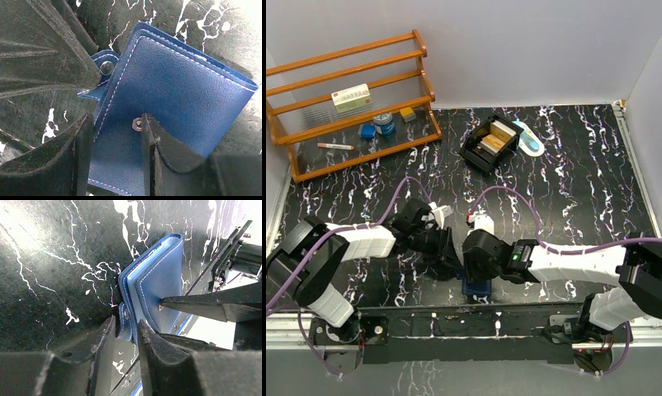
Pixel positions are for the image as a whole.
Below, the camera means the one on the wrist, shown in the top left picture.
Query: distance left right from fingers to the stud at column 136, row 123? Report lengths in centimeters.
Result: right by 1.2
